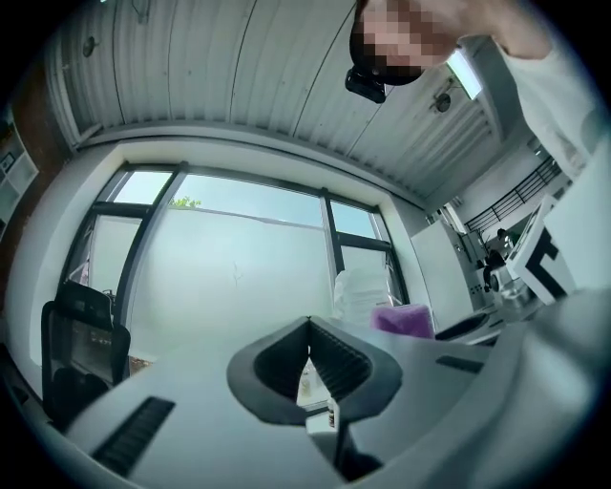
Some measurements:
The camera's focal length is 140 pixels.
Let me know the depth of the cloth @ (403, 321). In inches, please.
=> 4.7 inches
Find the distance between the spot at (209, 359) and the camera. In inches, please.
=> 26.4 inches
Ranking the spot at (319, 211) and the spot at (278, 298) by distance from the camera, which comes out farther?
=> the spot at (319, 211)
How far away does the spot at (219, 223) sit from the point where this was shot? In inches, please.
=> 44.2 inches
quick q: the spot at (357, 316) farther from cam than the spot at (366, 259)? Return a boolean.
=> false
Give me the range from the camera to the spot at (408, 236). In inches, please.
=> 57.4 inches
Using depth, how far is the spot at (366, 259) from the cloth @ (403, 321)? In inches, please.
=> 59.6 inches
